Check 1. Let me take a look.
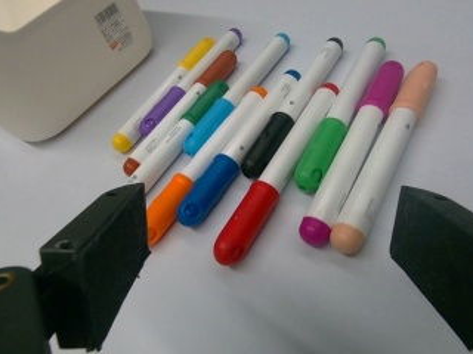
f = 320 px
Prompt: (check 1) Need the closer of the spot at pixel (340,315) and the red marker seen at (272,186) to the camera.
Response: the spot at pixel (340,315)

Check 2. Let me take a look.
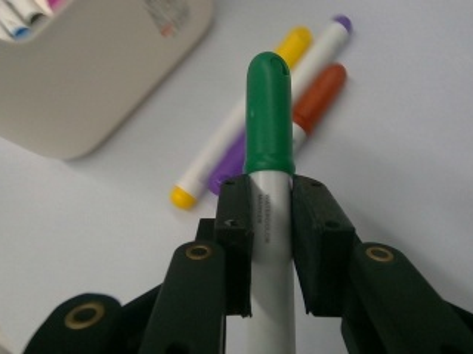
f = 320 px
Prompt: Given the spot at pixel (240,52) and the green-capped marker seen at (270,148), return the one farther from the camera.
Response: the spot at pixel (240,52)

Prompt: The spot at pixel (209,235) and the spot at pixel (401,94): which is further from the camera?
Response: the spot at pixel (401,94)

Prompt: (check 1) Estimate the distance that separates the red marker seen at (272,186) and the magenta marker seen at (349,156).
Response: 1.8 in

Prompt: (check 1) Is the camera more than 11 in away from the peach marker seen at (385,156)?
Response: no

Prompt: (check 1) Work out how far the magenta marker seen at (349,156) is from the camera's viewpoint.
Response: 6.8 in

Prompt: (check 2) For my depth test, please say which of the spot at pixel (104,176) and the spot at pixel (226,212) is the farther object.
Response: the spot at pixel (104,176)

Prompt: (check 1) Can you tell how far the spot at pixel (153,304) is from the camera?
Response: 6.5 in

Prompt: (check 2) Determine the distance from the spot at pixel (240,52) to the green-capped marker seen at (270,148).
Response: 5.6 in

